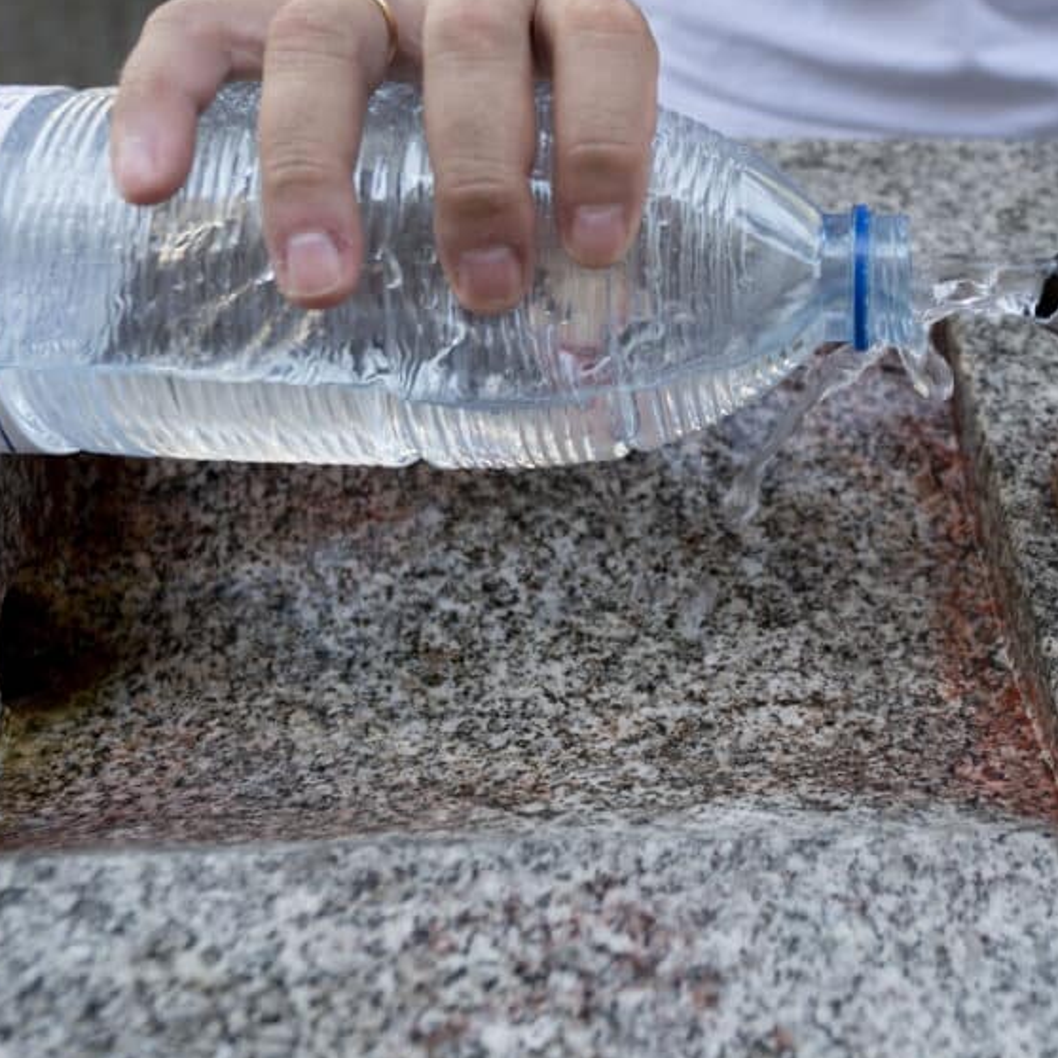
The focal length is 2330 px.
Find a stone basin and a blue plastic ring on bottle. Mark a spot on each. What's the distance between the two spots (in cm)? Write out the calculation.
Stone basin: pixel (516, 645), depth ~ 55.9 cm
Blue plastic ring on bottle: pixel (859, 275), depth ~ 52.6 cm
Offset in the image plane ~ 11.7 cm
Depth offset = 55.9 - 52.6 = 3.3 cm
Total distance = sqrt(offset in the image plane**2 + depth offset**2) = sqrt(11.7**2 + 3.3**2) = 12.2 cm
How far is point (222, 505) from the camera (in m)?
0.596
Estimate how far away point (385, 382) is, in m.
0.566
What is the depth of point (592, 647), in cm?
55.8
